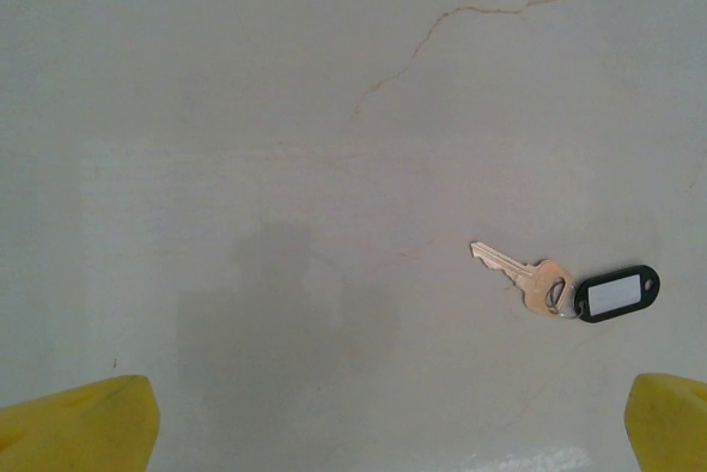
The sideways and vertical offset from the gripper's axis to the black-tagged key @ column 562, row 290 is 0.08 m to the right and 0.05 m down.
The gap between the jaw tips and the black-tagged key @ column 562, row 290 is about 0.15 m.
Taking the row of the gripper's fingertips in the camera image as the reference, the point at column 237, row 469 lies below it.
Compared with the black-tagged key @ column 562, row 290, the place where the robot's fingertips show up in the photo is lower.
